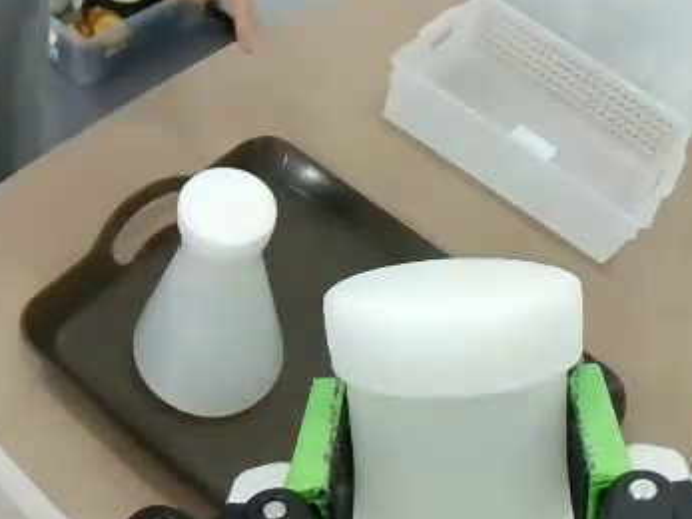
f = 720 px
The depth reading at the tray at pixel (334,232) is 24 inches.
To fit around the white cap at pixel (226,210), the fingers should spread 2 inches.
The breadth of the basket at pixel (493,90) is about 11 inches.
